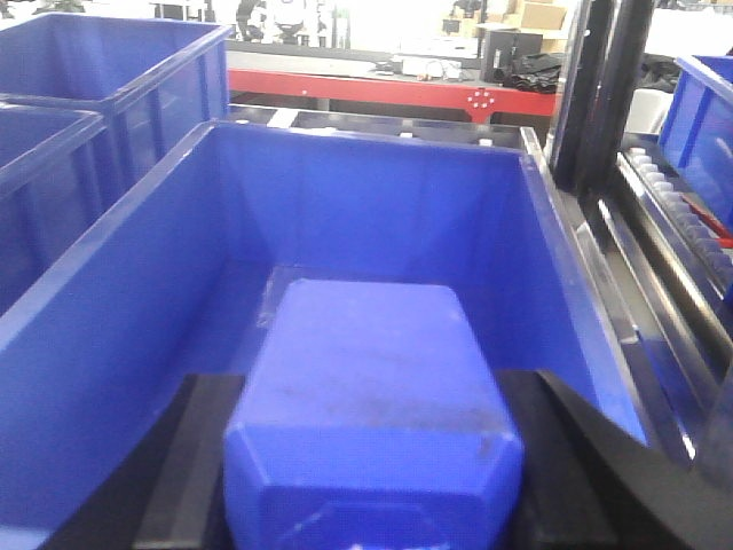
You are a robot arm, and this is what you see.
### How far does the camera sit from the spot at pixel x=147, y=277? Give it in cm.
46.5 cm.

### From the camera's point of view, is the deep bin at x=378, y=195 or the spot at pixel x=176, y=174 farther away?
The deep bin at x=378, y=195.

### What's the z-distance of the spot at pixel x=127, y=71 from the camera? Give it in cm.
101.4 cm.

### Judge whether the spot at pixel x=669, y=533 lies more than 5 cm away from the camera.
Yes.

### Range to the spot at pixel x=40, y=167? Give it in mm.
518 mm.

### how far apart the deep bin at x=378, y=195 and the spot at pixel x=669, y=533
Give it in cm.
54.6 cm.

